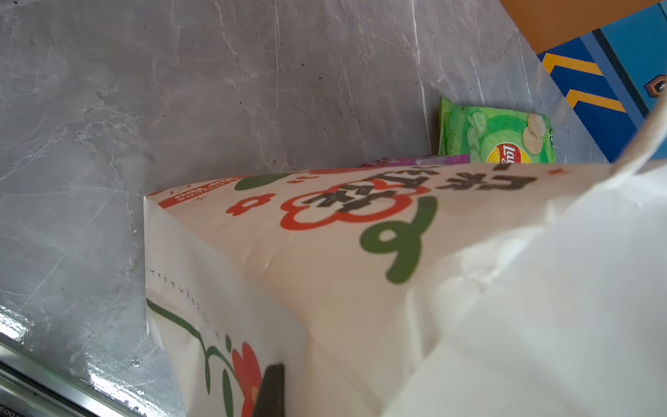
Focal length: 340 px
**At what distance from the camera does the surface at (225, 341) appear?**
Its depth is about 12.2cm.

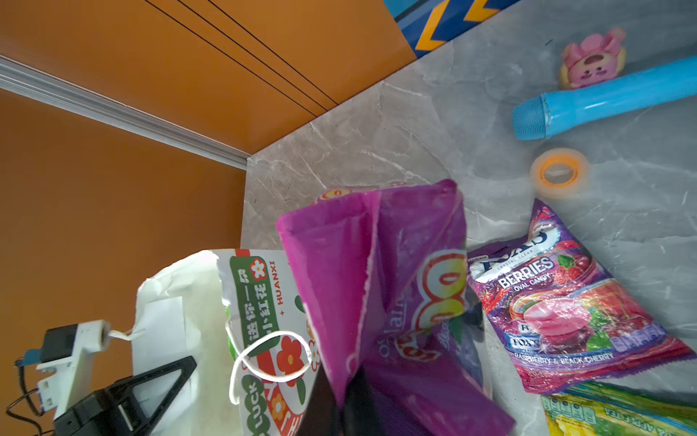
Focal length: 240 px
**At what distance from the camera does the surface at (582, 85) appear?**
Its depth is about 26.8cm.

